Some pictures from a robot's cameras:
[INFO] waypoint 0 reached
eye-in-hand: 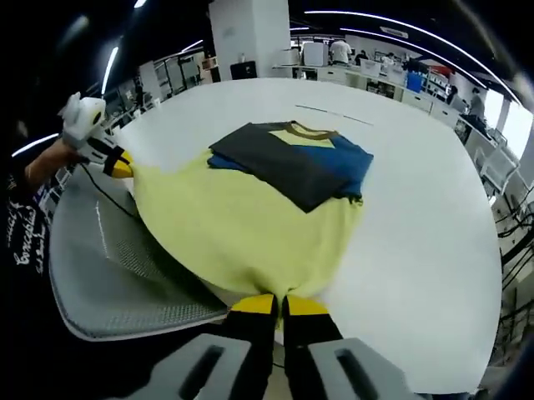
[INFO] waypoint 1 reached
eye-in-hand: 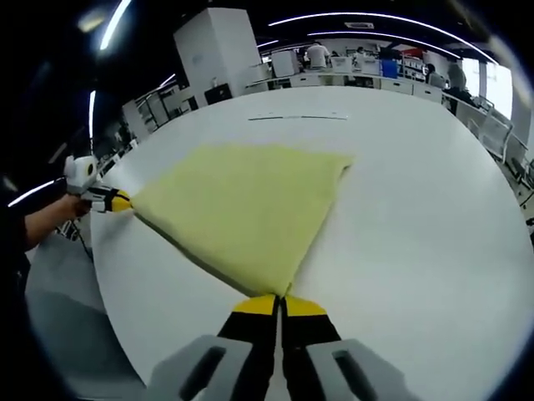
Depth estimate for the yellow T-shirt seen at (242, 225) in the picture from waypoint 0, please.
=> 7.8 inches.
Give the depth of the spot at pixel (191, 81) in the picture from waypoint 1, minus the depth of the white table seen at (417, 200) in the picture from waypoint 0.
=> 79.2 inches.
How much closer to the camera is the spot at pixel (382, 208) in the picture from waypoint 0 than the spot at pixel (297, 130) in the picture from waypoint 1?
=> 3.9 inches.
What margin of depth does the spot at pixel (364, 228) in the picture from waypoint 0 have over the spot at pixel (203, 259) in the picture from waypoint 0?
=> 3.0 inches.
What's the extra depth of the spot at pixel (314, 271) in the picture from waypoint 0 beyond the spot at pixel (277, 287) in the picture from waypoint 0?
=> 2.2 inches.
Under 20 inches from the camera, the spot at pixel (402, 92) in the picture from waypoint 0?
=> No.
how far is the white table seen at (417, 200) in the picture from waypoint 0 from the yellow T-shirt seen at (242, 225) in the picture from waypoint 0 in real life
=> 11.6 inches.
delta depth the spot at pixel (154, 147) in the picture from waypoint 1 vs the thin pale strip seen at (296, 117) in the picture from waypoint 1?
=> 10.5 inches.
